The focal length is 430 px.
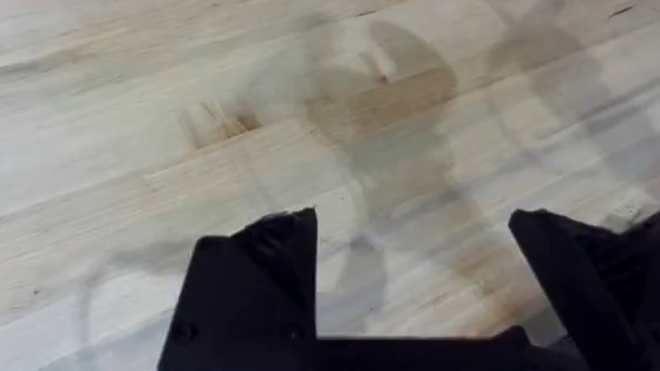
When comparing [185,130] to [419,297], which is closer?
[185,130]

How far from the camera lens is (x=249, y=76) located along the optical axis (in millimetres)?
467

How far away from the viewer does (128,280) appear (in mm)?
398

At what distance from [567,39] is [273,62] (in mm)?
417

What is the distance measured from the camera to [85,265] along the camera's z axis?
1.281 ft

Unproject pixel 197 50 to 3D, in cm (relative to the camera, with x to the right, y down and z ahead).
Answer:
(-14.2, -14.5, 45.7)

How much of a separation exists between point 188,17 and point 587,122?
524 millimetres

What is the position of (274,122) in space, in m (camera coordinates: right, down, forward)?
(-0.061, -0.069, 0.466)

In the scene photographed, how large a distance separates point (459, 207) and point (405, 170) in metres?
0.079

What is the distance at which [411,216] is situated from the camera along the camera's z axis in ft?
1.614

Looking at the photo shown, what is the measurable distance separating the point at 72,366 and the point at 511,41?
24.42 inches

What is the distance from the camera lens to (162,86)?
1.441ft

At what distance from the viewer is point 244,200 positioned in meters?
0.442

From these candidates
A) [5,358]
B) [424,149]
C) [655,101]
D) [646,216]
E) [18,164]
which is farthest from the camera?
[655,101]

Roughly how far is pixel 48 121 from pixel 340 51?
12.34 inches

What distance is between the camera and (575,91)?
59.4 centimetres

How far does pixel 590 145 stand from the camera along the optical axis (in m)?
0.584

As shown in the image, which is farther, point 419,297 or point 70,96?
point 419,297

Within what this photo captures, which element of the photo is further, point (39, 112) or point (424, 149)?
point (424, 149)

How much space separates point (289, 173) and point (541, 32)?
407 mm

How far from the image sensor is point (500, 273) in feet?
1.676

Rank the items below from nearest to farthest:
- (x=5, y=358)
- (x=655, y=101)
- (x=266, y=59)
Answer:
1. (x=5, y=358)
2. (x=266, y=59)
3. (x=655, y=101)

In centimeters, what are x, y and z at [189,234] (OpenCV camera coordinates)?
(-13.9, 4.9, 42.1)
